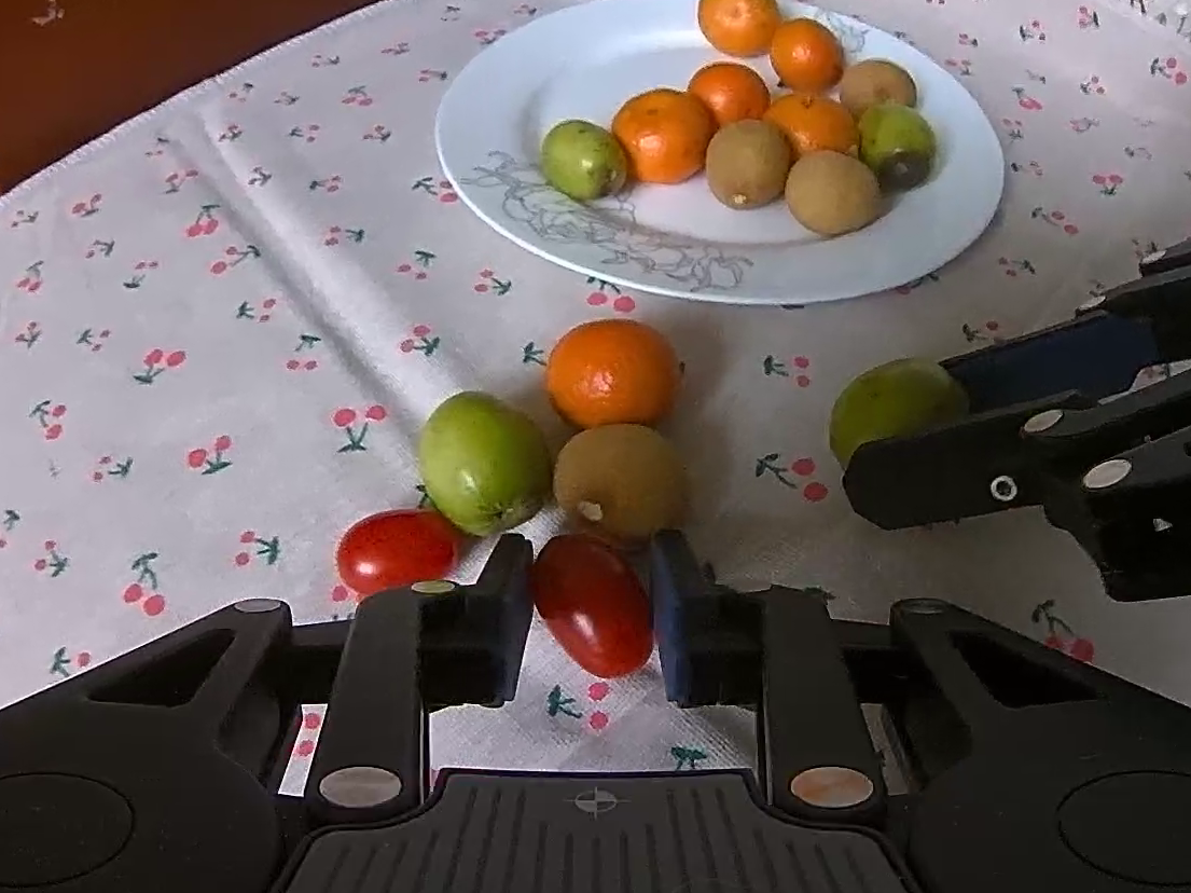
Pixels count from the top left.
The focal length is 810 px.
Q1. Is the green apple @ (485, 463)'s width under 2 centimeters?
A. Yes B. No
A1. B.

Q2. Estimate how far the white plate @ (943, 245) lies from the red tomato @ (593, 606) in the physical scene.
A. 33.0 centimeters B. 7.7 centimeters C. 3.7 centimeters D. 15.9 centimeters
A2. D.

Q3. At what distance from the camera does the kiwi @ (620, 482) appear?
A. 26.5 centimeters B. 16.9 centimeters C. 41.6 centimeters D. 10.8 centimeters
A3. B.

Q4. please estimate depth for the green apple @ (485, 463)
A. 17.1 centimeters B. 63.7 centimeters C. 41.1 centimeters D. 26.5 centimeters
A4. A.

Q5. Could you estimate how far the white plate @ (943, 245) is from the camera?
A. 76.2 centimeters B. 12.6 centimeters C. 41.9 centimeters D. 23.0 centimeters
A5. D.

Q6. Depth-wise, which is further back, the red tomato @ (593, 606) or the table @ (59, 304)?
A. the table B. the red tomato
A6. A.

